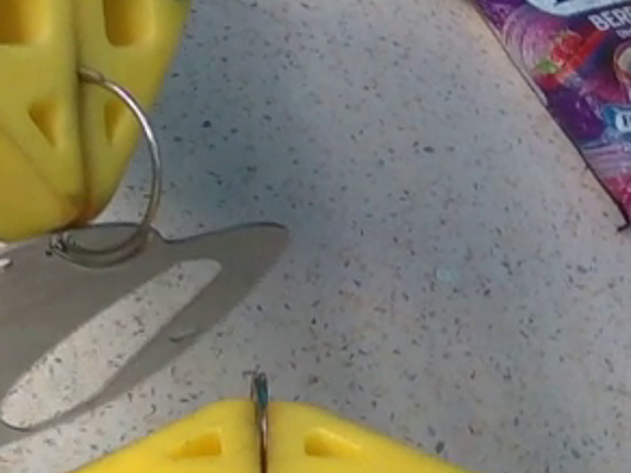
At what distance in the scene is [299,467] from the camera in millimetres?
78

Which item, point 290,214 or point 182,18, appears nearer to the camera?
point 182,18

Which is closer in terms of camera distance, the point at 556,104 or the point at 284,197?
the point at 284,197

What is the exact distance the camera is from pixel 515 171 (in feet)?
1.328

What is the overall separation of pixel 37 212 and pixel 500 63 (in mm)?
373

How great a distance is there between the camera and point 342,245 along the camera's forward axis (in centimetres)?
34.8

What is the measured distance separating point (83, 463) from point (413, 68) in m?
0.244

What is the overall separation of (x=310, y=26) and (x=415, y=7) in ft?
0.225

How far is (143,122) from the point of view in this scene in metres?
0.112

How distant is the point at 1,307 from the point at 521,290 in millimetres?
285

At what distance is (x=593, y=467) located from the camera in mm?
340

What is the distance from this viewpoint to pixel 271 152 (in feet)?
1.175

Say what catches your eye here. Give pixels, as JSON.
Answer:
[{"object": "flat grey oval keyring", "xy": [89, 331]}]

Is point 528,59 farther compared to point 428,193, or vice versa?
point 528,59

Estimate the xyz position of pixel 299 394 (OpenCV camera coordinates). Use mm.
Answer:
(-6, 55, 310)

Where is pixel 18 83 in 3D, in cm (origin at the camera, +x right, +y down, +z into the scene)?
(-3.4, -1.7, 9.3)

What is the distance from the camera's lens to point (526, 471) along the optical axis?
1.079 feet

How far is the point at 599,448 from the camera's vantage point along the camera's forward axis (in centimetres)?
34.5
